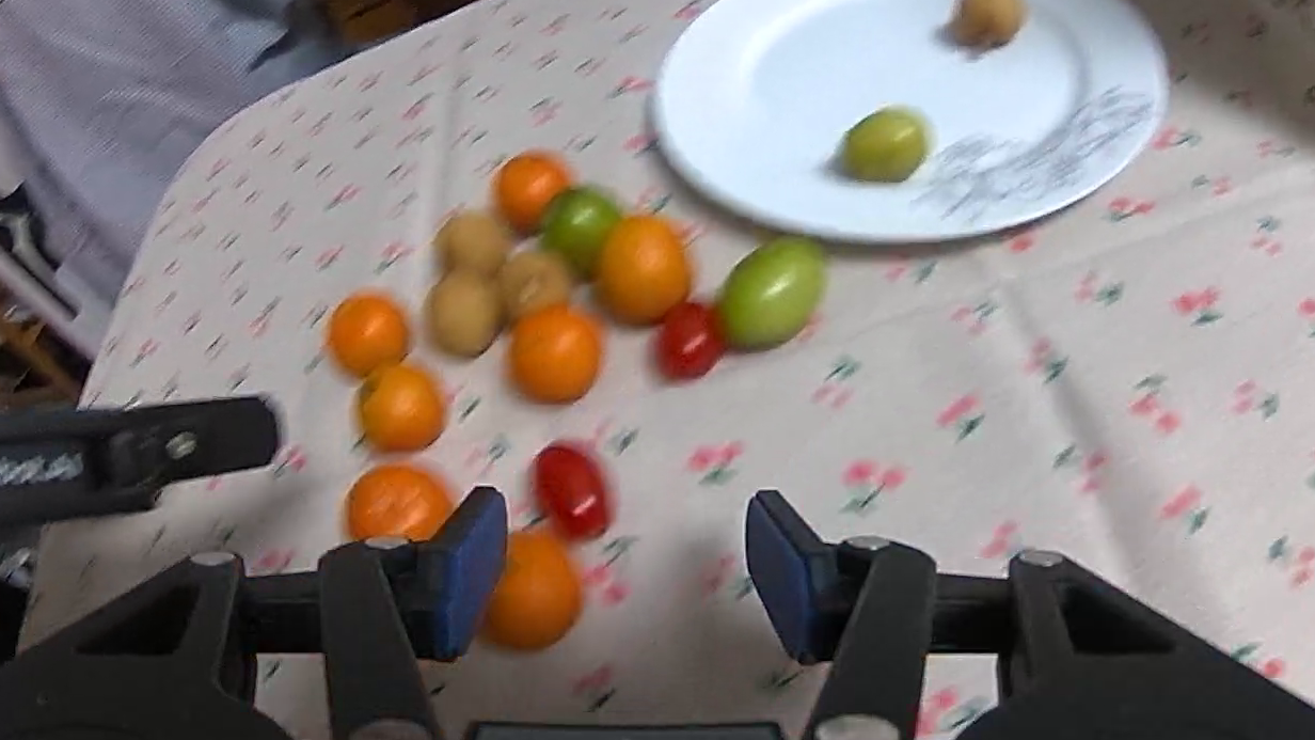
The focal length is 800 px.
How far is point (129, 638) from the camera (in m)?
0.071
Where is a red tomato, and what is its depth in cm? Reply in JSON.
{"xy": [570, 486], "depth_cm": 20.9}
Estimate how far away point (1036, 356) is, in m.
0.201
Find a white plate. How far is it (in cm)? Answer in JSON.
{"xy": [832, 37], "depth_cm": 32.4}
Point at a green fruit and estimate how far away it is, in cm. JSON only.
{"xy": [772, 288], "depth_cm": 22.4}
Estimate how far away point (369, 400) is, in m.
0.246
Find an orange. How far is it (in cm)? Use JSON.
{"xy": [558, 341], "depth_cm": 23.8}
